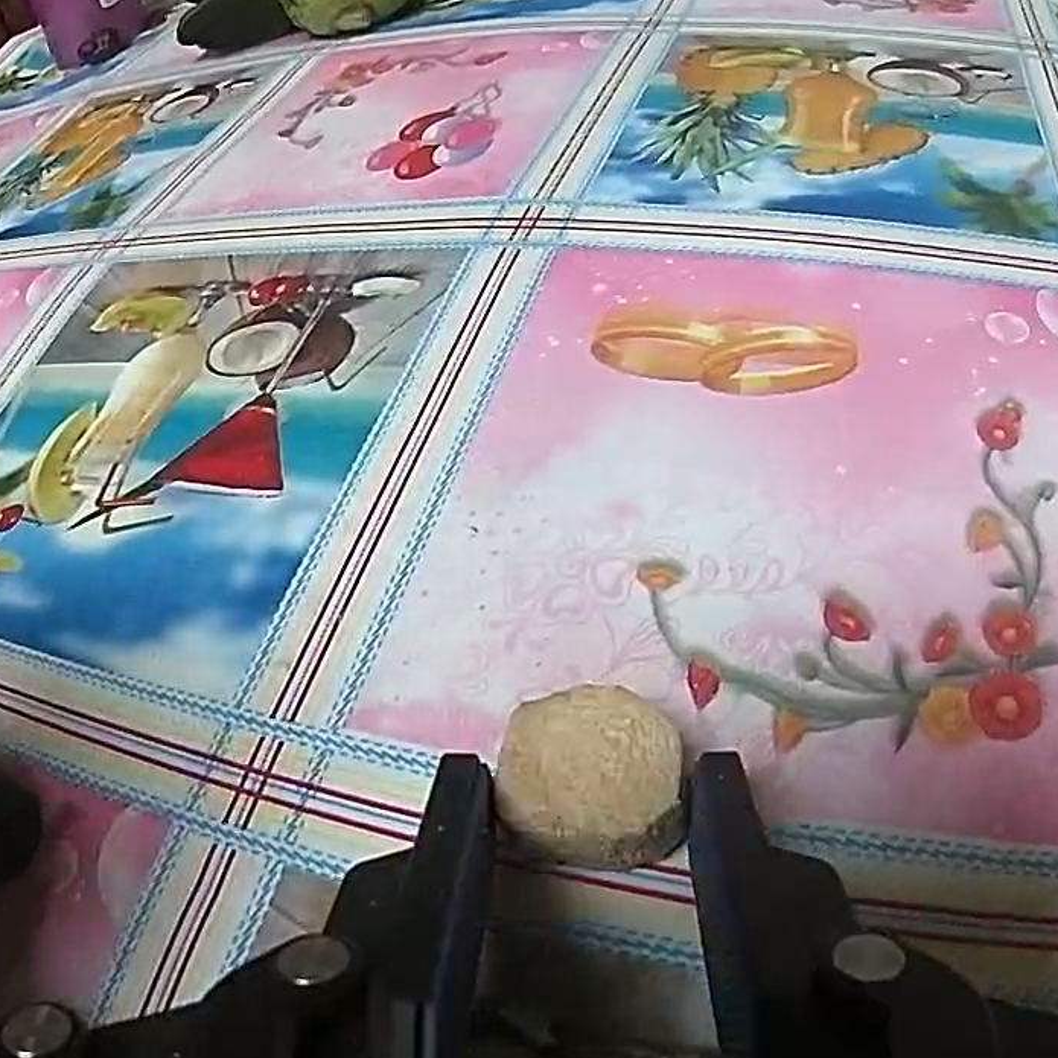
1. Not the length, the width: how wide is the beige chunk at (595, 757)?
2.3 centimetres.
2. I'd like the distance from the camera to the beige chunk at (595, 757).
11.7 centimetres.
